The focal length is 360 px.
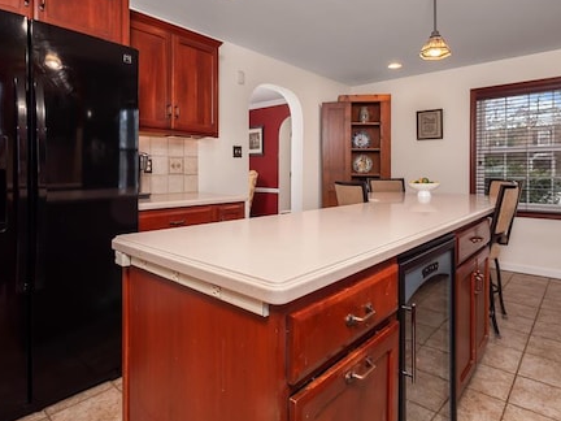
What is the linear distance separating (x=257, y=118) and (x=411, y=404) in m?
6.68

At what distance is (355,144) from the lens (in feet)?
16.2

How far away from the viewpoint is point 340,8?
9.04 ft

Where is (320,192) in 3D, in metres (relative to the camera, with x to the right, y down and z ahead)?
(0.53, -0.25, 4.89)

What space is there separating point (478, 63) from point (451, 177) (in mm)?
1351

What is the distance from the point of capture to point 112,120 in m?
1.87

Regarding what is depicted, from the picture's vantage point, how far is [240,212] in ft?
9.22

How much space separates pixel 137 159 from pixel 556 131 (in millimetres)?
4187

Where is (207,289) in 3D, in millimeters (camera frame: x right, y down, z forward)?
(-158, 167, 772)

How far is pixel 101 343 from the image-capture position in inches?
76.1

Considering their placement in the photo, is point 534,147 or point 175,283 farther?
point 534,147

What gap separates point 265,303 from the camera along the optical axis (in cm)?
66

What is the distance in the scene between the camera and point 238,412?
2.43ft

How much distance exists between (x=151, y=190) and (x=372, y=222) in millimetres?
2152

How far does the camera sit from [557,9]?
2.80 m

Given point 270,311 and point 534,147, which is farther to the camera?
point 534,147

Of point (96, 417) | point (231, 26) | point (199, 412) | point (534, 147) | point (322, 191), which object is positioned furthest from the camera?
point (322, 191)

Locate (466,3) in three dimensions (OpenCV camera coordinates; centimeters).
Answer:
(140, -156, 267)

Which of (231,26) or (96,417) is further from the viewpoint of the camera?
(231,26)

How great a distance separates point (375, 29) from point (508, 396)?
289 cm

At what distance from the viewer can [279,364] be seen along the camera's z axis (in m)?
0.67

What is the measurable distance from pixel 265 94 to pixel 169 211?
14.9 feet

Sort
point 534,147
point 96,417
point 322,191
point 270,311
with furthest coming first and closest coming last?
1. point 322,191
2. point 534,147
3. point 96,417
4. point 270,311
